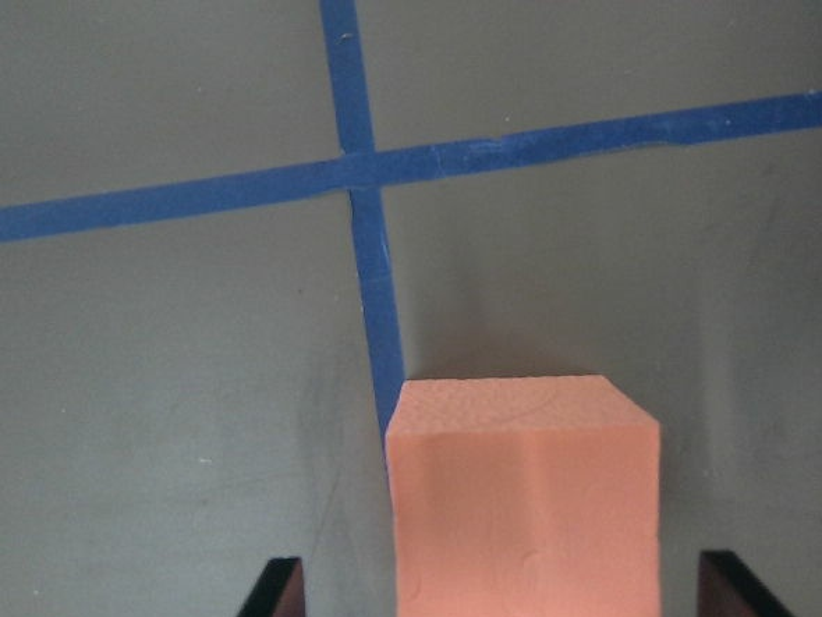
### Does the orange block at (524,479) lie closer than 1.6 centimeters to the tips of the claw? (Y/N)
N

